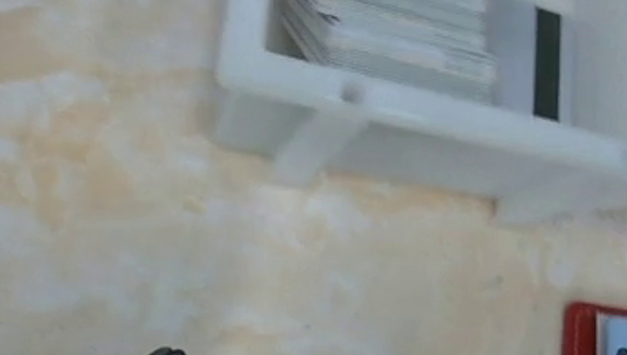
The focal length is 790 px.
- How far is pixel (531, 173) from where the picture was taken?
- 256 millimeters
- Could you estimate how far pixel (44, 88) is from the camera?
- 266 millimeters
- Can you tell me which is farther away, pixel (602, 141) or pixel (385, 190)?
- pixel (385, 190)
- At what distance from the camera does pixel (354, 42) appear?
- 224 millimeters
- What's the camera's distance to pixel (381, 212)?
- 290 millimeters
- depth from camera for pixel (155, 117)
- 275 millimeters
